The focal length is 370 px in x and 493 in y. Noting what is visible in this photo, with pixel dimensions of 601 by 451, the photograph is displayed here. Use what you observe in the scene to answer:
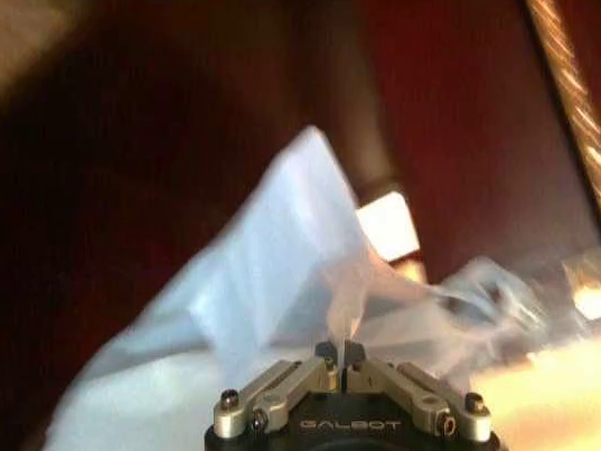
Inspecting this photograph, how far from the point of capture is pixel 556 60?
0.279 meters

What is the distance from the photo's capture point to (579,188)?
0.868 feet

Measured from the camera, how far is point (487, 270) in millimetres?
284

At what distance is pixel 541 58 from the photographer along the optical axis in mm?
286

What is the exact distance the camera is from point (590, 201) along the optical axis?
261 millimetres

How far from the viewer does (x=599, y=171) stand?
0.258m

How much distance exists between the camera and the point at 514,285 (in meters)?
0.275

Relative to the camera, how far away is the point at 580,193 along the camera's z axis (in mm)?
264

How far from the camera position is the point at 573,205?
0.868 ft
